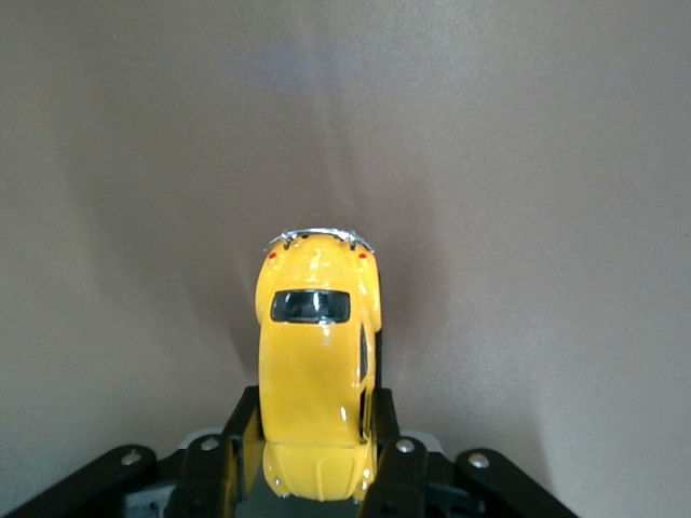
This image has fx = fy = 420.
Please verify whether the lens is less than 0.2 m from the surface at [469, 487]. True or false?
true
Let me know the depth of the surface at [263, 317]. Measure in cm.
14.0 cm
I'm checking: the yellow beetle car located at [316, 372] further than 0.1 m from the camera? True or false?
true
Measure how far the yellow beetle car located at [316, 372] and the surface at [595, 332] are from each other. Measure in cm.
11.1 cm
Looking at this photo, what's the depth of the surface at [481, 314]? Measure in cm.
16.6 cm
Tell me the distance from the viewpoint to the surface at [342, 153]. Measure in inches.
6.3 in
